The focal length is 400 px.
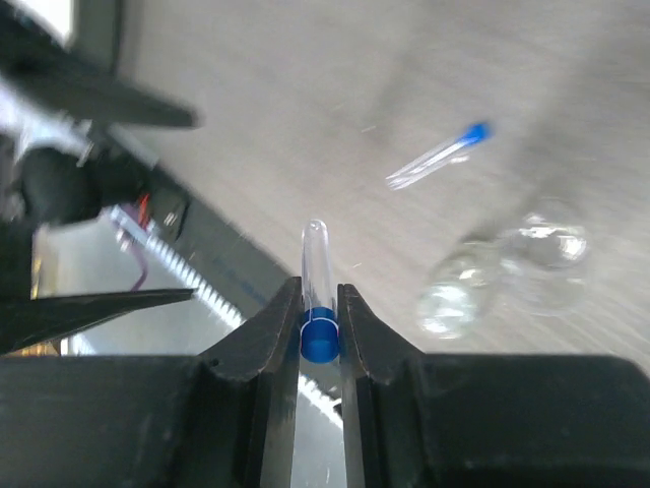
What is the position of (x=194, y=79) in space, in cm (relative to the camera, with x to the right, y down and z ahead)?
(-14.1, -17.5, 42.3)

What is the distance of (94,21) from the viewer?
1.414 feet

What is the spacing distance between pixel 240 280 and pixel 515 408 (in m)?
0.46

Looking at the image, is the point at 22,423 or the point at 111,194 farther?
the point at 111,194

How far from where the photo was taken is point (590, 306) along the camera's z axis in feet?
0.92

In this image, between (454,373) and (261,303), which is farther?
(261,303)

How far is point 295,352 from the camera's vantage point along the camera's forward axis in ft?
0.34

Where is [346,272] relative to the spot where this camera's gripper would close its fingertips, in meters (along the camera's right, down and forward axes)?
(0.022, 0.011, 0.239)

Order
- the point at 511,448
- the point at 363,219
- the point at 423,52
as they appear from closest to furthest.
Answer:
the point at 511,448, the point at 423,52, the point at 363,219

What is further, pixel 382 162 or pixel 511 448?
pixel 382 162

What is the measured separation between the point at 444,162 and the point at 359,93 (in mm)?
92

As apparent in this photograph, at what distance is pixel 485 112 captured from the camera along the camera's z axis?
0.28 meters

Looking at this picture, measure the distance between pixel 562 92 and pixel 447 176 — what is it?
0.303ft

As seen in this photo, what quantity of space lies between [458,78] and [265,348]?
269 mm

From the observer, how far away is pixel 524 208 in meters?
0.29

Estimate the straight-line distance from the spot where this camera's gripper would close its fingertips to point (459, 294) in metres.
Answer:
0.12

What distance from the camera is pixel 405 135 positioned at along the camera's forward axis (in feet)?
1.04

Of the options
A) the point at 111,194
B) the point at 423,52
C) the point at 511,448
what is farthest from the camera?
the point at 111,194

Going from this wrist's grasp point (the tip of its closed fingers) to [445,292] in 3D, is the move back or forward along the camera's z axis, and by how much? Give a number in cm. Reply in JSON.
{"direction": "forward", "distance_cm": 9.4}

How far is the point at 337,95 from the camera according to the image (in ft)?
1.11

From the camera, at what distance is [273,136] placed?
388 mm

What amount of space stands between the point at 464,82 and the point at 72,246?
2.227 ft

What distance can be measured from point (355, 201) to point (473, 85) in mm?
134

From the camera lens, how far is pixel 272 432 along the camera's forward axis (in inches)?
2.46

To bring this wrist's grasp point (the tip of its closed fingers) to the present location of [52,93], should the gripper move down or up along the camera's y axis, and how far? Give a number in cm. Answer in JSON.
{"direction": "up", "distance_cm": 8.4}

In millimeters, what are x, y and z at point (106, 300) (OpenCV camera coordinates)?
(-95, 24, 170)

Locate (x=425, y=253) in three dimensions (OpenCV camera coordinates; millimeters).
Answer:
(84, 9, 339)
